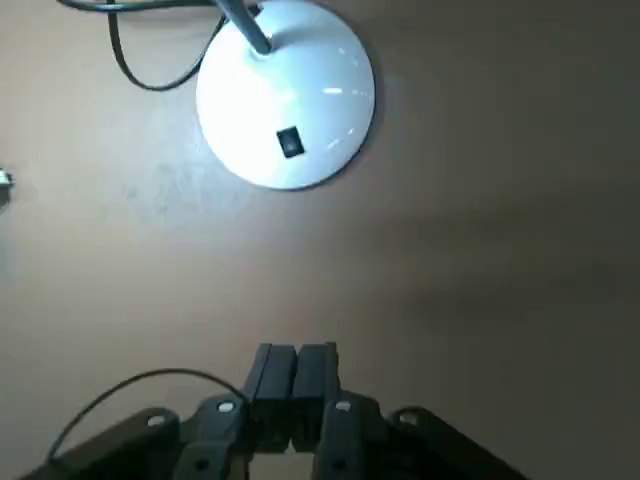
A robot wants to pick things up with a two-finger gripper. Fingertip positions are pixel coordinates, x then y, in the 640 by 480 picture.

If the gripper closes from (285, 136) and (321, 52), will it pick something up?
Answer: No

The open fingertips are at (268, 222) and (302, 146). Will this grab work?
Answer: No

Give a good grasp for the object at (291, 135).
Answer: [[272, 151], [317, 135]]

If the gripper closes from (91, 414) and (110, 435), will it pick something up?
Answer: No

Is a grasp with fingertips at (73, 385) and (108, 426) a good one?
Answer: Yes

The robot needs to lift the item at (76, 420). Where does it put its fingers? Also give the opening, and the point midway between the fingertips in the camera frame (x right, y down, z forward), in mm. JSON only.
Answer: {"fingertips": [[80, 395], [101, 415]], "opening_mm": 29, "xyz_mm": [-230, 160, 379]}

